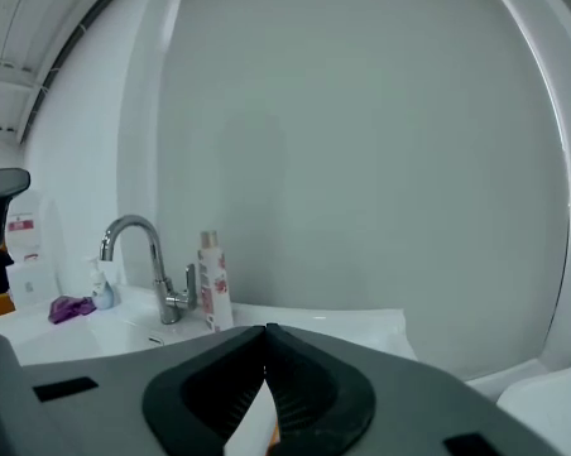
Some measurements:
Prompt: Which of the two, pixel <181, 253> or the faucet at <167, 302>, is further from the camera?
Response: pixel <181, 253>

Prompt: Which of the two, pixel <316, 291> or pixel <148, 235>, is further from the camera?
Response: pixel <316, 291>

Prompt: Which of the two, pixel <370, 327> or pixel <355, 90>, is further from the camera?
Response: pixel <355, 90>

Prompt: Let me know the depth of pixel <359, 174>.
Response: 0.462 m

